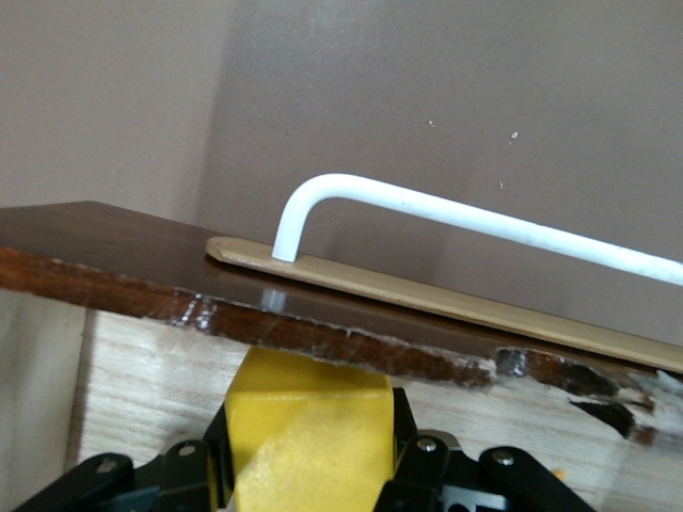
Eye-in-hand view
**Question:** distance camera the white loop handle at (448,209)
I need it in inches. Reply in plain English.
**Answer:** The white loop handle at (448,209) sits 5.0 inches from the camera.

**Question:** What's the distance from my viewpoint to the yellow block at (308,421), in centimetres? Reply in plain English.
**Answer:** Along the camera's viewing axis, the yellow block at (308,421) is 12.8 centimetres out.

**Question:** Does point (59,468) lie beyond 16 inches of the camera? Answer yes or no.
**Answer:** no

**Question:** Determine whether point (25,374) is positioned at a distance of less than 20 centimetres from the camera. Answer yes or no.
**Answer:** yes

